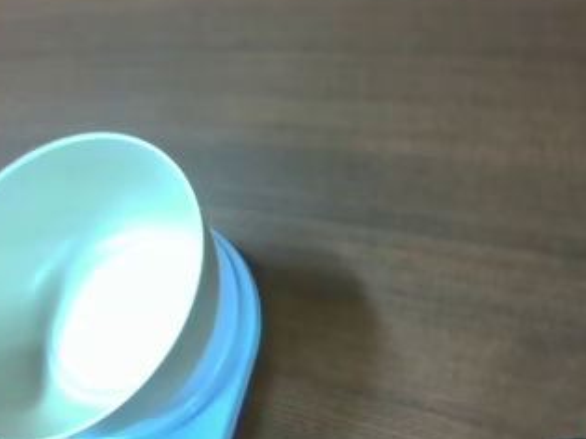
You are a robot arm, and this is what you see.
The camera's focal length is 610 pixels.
Prompt: how far away is the spot at [369, 188] from the camera in this shot
In millimeters, please. Digits only.
Response: 385

Prompt: From the camera, how far is the spot at [240, 4] (millimeters)? Digits only.
Response: 503

Prompt: What depth would a depth sensor at the camera report for the spot at [15, 332] (millimeters)? Digits only.
Response: 351

Prompt: what depth is the spot at [449, 311] at
In millimeters, please. Digits only.
Response: 334

